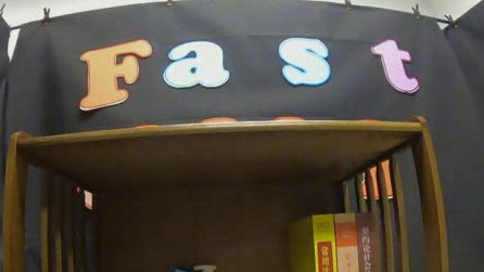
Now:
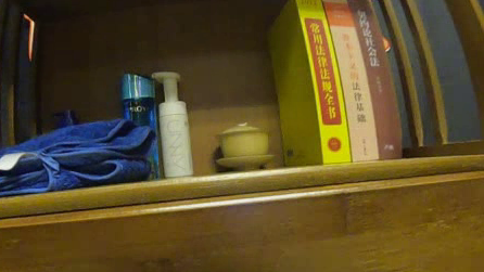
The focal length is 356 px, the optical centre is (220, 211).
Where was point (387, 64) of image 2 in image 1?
[377, 270]
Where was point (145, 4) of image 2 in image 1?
[188, 188]
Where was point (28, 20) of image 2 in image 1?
[86, 193]
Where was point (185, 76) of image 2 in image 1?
[219, 265]
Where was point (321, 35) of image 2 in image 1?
[329, 257]
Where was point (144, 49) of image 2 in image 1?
[186, 231]
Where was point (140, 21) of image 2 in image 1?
[184, 204]
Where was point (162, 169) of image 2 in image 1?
out of view
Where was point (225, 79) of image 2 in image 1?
[251, 263]
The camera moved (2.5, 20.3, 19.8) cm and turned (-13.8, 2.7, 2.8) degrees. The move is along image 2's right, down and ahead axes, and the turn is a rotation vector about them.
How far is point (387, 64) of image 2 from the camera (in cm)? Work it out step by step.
In image 1: (377, 270)
Lens distortion: too large to triangulate
Estimated depth ~ 41.1 cm
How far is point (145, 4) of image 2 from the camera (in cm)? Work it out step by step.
In image 1: (188, 188)
Lens distortion: too large to triangulate
Estimated depth ~ 54.5 cm
